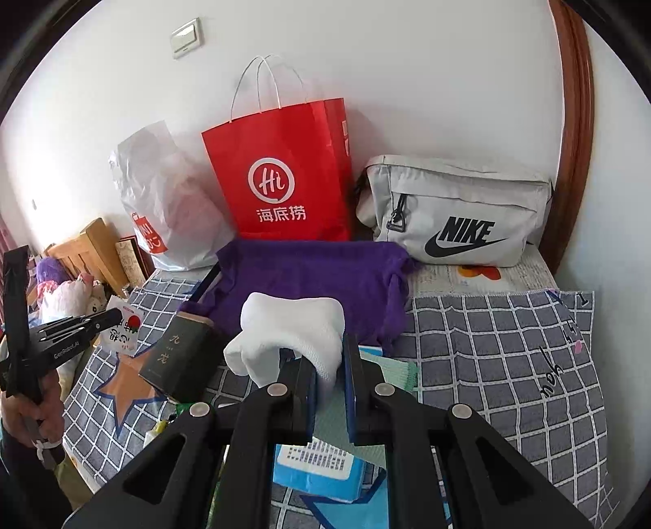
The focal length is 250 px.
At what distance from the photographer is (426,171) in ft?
1.112

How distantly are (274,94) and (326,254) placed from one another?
33.6cm

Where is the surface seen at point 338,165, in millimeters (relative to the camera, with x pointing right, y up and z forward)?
(12, 175, 367)

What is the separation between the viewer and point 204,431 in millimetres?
53

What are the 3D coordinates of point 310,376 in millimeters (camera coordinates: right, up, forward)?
(-7, -37, 88)

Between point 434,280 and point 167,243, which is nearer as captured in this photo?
point 434,280

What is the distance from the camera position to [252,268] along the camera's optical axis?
46.6 centimetres

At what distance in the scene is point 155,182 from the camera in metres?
0.344

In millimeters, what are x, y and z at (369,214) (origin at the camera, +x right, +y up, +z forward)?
(67, 109, 422)

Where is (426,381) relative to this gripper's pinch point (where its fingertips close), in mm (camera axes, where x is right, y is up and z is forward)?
(112, -88, 134)

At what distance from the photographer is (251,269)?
464 millimetres

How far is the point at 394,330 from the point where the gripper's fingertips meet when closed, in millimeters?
176

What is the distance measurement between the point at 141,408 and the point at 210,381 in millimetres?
139

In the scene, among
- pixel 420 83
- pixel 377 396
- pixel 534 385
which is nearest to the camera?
pixel 377 396

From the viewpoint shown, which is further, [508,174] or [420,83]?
[420,83]

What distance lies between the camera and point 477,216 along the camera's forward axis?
0.335 m

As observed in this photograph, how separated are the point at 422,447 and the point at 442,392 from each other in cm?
24.1

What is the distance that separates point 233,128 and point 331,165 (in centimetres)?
17.7

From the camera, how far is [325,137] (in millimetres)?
328

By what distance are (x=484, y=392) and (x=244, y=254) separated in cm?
47.5

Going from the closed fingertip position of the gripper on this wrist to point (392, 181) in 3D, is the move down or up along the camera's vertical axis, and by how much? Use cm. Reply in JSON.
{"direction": "up", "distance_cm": 18.8}

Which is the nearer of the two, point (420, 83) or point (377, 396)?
point (377, 396)

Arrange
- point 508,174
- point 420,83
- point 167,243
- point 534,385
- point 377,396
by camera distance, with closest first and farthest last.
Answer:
point 377,396 < point 534,385 < point 508,174 < point 420,83 < point 167,243

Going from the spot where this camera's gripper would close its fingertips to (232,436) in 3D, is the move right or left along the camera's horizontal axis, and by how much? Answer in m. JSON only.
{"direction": "left", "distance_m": 0.027}

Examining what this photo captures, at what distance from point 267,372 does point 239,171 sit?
14.60 inches

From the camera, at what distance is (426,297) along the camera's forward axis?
356mm

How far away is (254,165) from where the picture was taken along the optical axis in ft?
1.224
